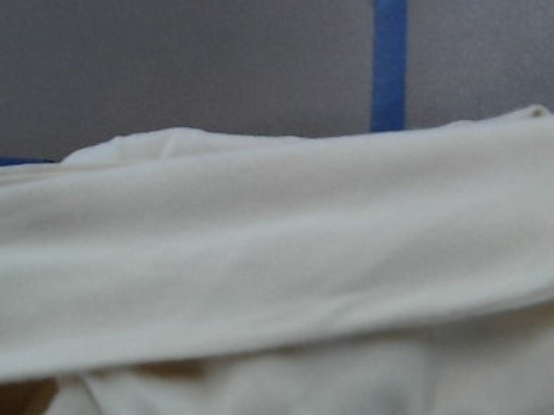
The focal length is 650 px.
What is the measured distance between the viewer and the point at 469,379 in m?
0.16

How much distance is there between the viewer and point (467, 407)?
15.8 cm

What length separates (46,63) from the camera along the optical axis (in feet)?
0.68

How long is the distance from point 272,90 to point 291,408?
9.7 centimetres

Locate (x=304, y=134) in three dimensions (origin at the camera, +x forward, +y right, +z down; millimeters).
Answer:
(198, 8, -22)

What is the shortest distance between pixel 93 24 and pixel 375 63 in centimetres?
9.1

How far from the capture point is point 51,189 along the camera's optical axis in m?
0.16

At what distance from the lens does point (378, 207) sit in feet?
0.54

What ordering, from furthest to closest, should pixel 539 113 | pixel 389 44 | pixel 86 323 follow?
pixel 389 44 > pixel 539 113 > pixel 86 323

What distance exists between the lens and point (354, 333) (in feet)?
0.51

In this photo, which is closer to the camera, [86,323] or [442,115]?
[86,323]

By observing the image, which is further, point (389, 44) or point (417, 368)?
point (389, 44)

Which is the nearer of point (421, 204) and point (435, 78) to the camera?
point (421, 204)

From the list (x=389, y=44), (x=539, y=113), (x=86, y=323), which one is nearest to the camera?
(x=86, y=323)

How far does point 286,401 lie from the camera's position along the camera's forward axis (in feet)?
0.50

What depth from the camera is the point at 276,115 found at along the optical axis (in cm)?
19.9

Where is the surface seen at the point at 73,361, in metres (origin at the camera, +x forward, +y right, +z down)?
(0.146, -0.048, 0.036)

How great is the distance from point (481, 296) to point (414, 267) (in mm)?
17

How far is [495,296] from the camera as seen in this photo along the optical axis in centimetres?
15.6

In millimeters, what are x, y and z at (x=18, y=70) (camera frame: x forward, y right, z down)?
(206, -83, -45)

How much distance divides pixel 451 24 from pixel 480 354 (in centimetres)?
10.1

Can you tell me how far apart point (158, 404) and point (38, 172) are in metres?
0.07
